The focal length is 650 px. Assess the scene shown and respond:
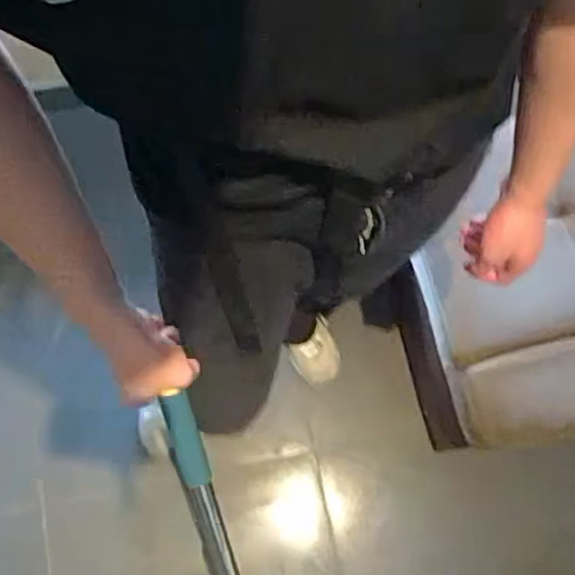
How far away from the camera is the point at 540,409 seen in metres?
1.040

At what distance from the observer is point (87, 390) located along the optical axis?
5.010 ft

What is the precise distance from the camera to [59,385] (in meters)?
1.493

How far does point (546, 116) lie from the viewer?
0.524m

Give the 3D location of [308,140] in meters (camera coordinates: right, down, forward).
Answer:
(0.013, -0.094, 0.429)

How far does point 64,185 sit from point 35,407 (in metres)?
1.091

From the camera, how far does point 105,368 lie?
5.141ft

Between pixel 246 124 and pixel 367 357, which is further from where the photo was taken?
pixel 367 357

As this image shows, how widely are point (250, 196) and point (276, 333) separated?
0.919ft

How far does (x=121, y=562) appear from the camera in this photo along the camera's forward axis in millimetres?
1457

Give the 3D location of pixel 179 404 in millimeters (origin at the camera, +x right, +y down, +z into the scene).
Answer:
(-107, 118, 639)

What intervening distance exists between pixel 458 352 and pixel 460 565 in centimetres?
55.1

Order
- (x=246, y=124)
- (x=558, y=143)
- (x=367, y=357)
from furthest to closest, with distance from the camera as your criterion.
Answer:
(x=367, y=357) → (x=558, y=143) → (x=246, y=124)

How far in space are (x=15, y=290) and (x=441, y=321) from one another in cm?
96.0

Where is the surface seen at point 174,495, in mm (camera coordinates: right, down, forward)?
(-277, 511, 1570)

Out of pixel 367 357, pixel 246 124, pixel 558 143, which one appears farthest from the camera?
pixel 367 357

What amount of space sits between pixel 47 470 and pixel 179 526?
0.345 metres

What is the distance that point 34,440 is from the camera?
1427 millimetres

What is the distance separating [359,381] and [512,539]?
46.0cm

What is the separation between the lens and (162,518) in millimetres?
1538

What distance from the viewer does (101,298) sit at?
1.720ft

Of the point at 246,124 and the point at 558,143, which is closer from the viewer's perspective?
the point at 246,124
